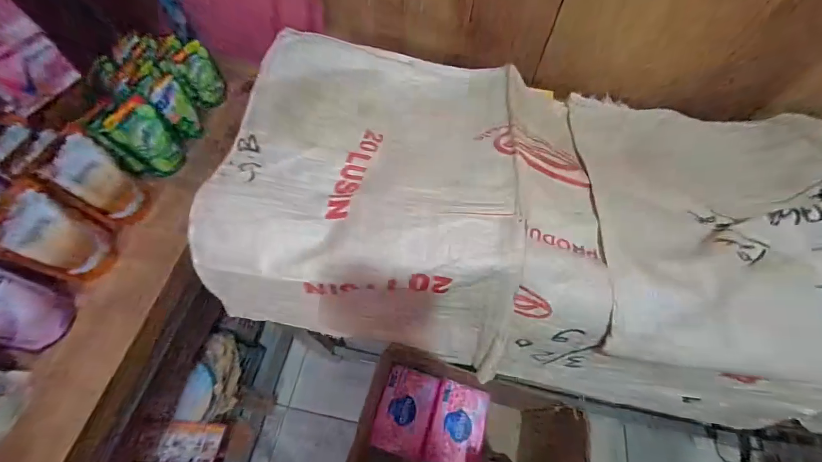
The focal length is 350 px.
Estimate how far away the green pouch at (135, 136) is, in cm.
71.5
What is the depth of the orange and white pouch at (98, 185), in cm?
64.5
